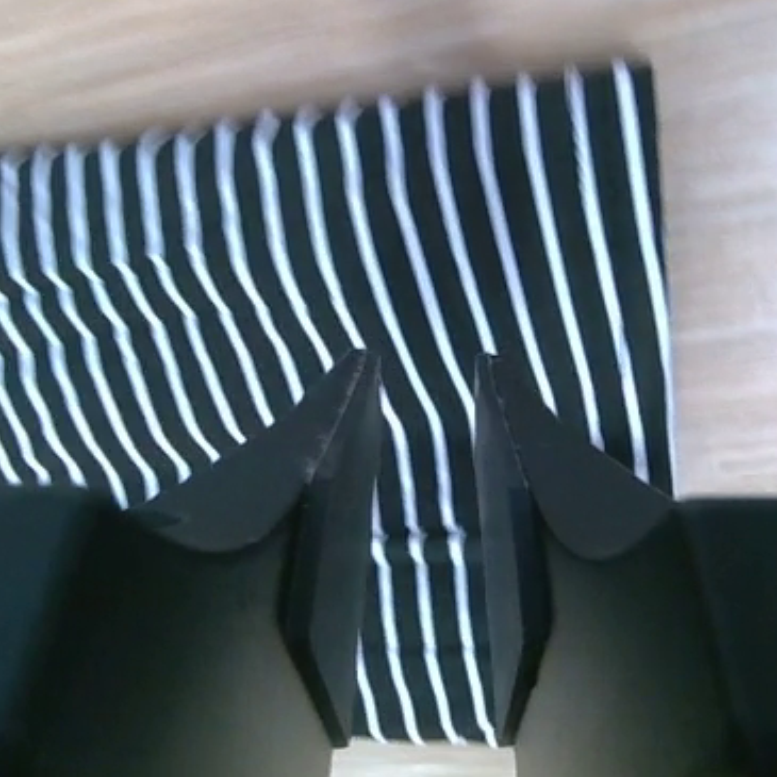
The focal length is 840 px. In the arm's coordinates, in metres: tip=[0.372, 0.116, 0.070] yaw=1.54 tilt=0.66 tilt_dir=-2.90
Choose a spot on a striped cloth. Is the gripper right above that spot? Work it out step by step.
Striped cloth: pixel (86, 318)
Going straight down, the gripper lands at: (472, 293)
Error right in the picture ~ -0.104 m
Error up in the picture ~ -0.012 m
Picture right, in the arm's axes = (cos(yaw), sin(yaw)) = (cos(1.54), sin(1.54)) = (0.031, 1.000)
Picture up, in the arm's axes = (-sin(yaw), cos(yaw)) = (-1.000, 0.031)
Move = error right * picture right + error up * picture up = -0.104 * (0.031, 1.000) + (-0.012) * (-1.000, 0.031) = (0.009, -0.104) m
New position = tip + move = (0.372, 0.116) + (0.009, -0.104) = (0.381, 0.012) m
Distance to move = sqrt(0.009**2 + (-0.104)**2) = 0.104 m
Lined up (within 0.02 m)? 0.104 >= 0.02, so no
